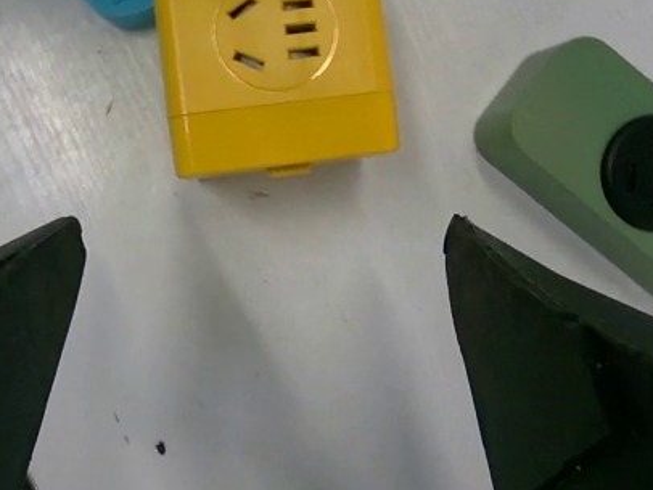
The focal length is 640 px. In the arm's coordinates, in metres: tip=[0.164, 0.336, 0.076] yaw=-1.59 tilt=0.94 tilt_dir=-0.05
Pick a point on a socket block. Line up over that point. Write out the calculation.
Socket block: at (603, 150)
Going straight down, the gripper lands at: (260, 223)
Error right in the image ≈ 0.107 m
Error up in the image ≈ 0.024 m
Image right, in the arm's axes = (cos(yaw), sin(yaw)) = (cos(-1.59), sin(-1.59)) = (-0.019, -1.000)
Image up, in the arm's axes = (-sin(yaw), cos(yaw)) = (1.000, -0.019)
Move = error right × image right + error up × image up = 0.107 × (-0.019, -1.000) + 0.024 × (1.000, -0.019) = (0.022, -0.107) m
New position = tip + move = (0.164, 0.336) + (0.022, -0.107) = (0.186, 0.229) m
Distance to move = √(0.022² + (-0.107)²) = 0.109 m
Lined up before the move (within 0.02 m)? 0.109 ≥ 0.02, so no
